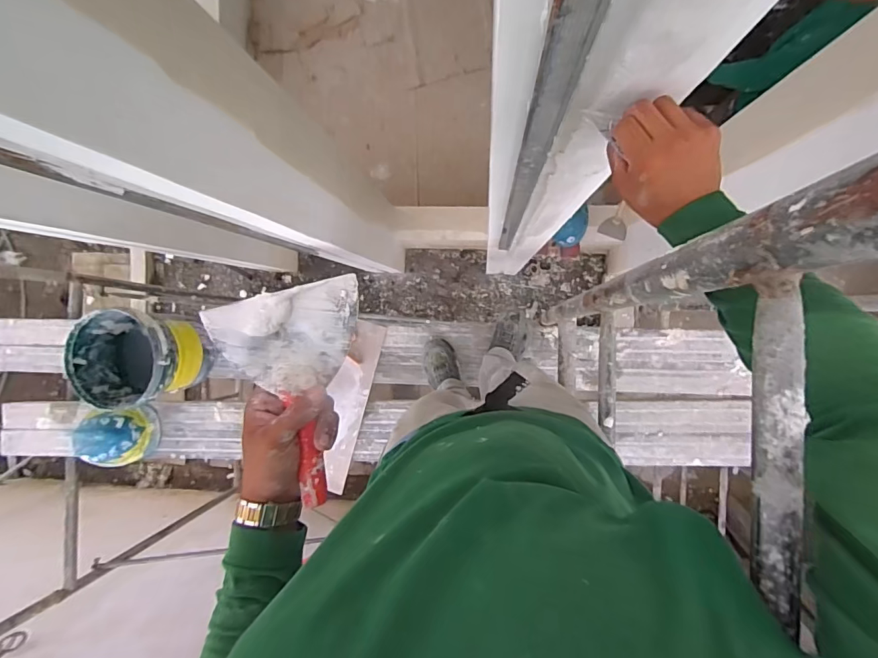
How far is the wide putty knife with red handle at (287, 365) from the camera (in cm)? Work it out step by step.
Endpoints: (309, 282), (309, 507)
True size ≈ 21.0 cm
Size in pixels = 507 - 282 = 225 px
Focal length ≈ 460 px
Depth = focal length · true size / size in pixels = 460 · 21.0 / 225 = 42.9 cm
